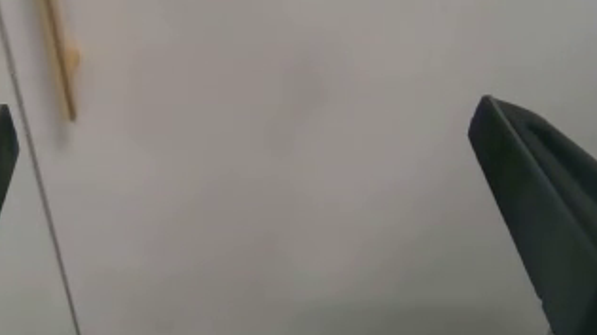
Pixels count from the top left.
The spot at (80, 38) is how far from the camera? Answer in a sentence.
I'd say 33.0cm.

is the spot at (366, 254) more distant from the lens than the spot at (146, 154)
(Y/N)
Y

19cm — is the spot at (46, 182) closer than that to the camera? (Y/N)
N

At what distance from the camera does the spot at (298, 271) appear? Tell me briefly.
About 49.1cm.

The spot at (27, 220) to the spot at (366, 254), how far? Answer in a sentence.
They're about 25.7cm apart.

